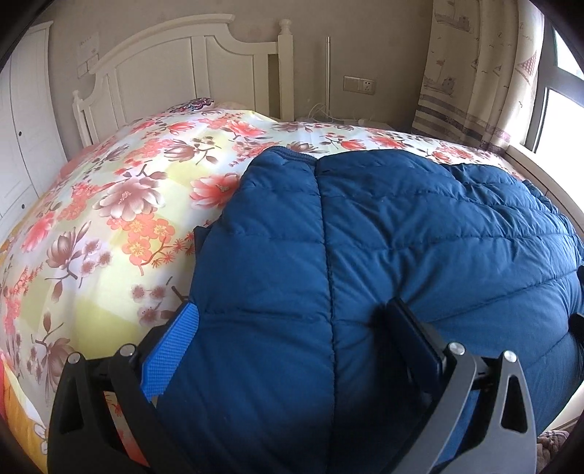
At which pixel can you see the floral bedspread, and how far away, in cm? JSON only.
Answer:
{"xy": [120, 204], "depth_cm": 18.7}

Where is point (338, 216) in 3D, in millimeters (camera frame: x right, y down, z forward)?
(31, -16, 145)

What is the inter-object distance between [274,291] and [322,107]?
1183 mm

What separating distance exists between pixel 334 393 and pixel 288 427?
0.99 inches

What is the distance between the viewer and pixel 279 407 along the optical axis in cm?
7.5

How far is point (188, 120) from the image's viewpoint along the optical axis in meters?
0.364

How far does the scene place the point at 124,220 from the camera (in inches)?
6.97

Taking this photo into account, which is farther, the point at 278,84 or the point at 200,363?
the point at 278,84

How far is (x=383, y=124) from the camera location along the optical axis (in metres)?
1.030

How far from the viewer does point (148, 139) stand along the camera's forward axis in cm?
29.1

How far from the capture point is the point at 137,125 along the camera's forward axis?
0.366m

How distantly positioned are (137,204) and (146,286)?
9.5cm

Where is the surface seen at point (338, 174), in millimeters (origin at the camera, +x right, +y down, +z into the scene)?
(41, -58, 188)

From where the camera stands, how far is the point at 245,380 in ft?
0.274

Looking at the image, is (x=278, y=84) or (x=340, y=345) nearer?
(x=340, y=345)

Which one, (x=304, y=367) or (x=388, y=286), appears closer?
(x=304, y=367)

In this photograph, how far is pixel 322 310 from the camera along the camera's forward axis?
103mm

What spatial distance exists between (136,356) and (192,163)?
272 mm

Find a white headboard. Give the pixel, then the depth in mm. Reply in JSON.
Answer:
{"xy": [183, 66], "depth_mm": 813}
